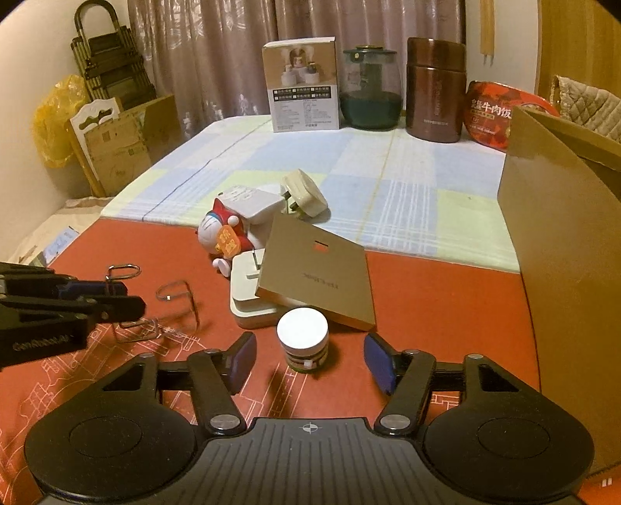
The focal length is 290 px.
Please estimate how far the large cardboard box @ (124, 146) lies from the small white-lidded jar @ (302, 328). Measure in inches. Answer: about 47.3 in
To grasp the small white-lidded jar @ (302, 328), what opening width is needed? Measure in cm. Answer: about 2.8 cm
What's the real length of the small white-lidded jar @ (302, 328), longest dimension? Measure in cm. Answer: about 4.1 cm
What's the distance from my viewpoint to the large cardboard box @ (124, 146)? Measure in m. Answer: about 0.936 m
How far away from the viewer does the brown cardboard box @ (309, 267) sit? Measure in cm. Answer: about 21.3 cm
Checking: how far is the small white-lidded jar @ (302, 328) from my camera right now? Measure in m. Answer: about 0.173 m
